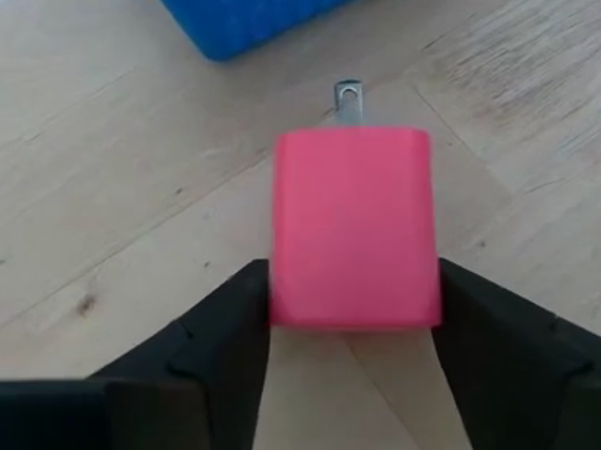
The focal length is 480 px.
Q1. I'm curious how wide the pink plug block @ <354, 257> is. Use mm. Format: JSON
A1. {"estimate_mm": 30}

Q2. Depth estimate for the pink plug block @ <354, 257>, please. Use mm. Format: JSON
A2. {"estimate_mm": 86}

